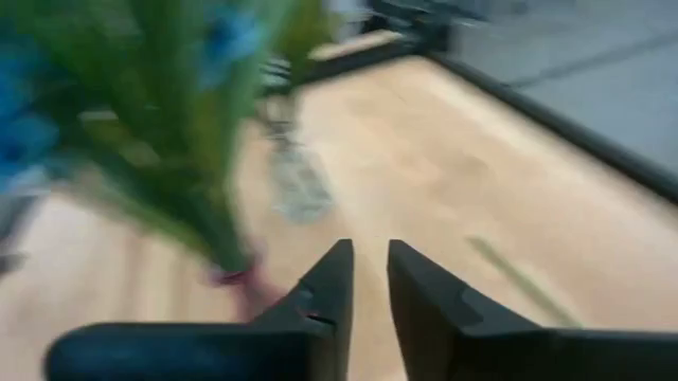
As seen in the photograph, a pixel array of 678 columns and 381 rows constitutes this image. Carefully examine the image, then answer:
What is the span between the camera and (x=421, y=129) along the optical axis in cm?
50.2

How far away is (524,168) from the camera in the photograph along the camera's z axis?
40.5cm

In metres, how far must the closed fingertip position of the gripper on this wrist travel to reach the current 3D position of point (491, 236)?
0.272

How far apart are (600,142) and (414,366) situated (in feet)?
1.450

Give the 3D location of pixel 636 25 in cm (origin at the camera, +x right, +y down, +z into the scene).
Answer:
(225.9, -127.5, 258.9)

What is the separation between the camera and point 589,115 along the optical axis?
71.49 inches

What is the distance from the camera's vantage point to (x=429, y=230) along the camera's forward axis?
0.360 meters

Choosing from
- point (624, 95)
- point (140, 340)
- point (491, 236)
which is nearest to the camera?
point (140, 340)

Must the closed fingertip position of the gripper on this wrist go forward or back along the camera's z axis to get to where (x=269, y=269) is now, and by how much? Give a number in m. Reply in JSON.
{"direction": "forward", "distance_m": 0.245}

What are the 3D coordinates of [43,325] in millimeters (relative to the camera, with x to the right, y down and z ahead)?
(-304, 136, 346)

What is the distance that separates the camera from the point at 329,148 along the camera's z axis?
1.656 feet

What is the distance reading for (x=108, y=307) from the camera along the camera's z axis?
35.0cm

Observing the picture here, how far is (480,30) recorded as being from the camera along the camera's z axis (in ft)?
9.938

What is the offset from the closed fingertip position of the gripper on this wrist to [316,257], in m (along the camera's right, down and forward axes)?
(-0.036, 0.049, 0.248)

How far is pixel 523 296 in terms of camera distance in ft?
0.949

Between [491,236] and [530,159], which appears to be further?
[530,159]

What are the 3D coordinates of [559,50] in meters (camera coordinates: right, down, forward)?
(1.611, -1.046, 2.484)

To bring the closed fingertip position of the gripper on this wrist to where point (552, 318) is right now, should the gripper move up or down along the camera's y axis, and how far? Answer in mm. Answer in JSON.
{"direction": "down", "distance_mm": 82}

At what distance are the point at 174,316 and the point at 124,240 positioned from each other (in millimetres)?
157

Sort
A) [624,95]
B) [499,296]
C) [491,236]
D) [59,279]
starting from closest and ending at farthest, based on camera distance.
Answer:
[499,296], [491,236], [59,279], [624,95]

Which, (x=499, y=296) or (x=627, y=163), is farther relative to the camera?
(x=627, y=163)

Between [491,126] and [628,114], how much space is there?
186.2 centimetres

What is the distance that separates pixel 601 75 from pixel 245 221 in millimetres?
2566

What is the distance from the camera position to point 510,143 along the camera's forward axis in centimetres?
44.5

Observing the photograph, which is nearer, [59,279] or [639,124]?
[59,279]

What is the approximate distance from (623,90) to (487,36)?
49.23 inches

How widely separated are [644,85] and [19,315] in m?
2.760
